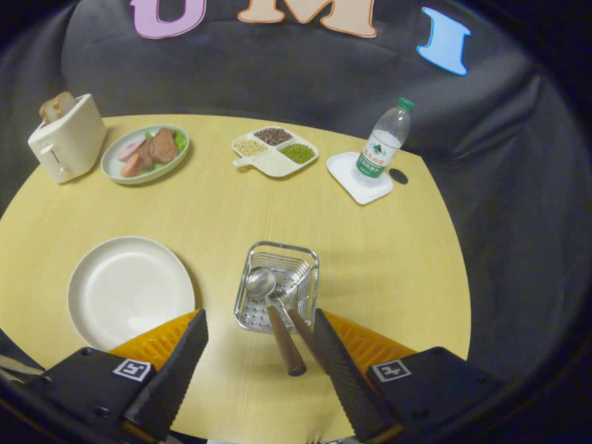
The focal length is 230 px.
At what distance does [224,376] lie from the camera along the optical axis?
22.4 centimetres

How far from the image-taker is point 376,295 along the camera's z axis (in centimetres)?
34.1

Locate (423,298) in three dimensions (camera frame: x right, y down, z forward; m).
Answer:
(0.240, 0.157, 0.351)

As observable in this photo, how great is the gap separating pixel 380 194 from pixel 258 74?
491mm

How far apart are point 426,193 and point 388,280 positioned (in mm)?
306

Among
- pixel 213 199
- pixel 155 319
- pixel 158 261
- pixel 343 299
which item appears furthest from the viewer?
pixel 213 199

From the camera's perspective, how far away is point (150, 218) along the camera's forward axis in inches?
13.35

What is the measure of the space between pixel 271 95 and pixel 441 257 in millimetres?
650

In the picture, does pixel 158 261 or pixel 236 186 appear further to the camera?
pixel 236 186

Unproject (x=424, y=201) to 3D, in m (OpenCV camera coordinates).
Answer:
(0.319, -0.057, 0.495)

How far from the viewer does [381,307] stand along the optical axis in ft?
1.083

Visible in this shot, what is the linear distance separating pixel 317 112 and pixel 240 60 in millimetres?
290

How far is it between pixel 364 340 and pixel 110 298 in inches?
13.32

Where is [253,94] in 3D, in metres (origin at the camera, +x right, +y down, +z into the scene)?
(-0.111, -0.433, 0.562)

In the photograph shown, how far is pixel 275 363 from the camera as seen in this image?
0.248 m

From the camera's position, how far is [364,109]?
577mm

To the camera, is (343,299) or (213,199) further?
(213,199)

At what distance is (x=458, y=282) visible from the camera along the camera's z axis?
386mm

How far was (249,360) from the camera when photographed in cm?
24.5

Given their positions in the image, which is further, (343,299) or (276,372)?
(343,299)

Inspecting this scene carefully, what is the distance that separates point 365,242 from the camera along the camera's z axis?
0.397 meters

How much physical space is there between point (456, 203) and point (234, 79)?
82.2 centimetres

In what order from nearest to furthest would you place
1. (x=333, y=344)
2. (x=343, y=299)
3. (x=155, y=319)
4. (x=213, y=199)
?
1. (x=333, y=344)
2. (x=155, y=319)
3. (x=343, y=299)
4. (x=213, y=199)
